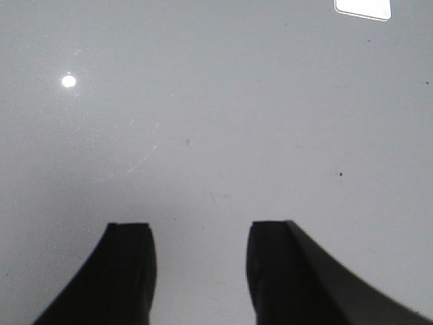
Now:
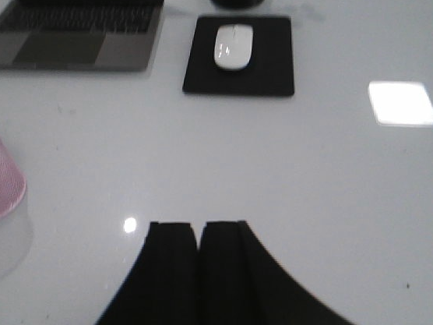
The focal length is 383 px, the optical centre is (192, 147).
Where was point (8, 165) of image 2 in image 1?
out of view
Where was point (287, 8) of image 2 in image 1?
out of view
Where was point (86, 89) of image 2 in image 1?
out of view
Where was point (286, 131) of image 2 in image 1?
[241, 3]
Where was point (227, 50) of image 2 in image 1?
out of view
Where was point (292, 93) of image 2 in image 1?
out of view
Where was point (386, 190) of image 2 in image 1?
[328, 82]
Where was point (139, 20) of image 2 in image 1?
out of view
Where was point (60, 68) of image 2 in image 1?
out of view
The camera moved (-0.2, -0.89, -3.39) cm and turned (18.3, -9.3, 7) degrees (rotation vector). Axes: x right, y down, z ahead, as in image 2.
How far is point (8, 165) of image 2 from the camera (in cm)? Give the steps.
Match in image 1: out of view, so can't triangulate
Estimated depth ≈ 43.1 cm
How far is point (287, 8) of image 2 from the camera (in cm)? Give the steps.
Match in image 1: out of view, so can't triangulate
Estimated depth ≈ 71.2 cm
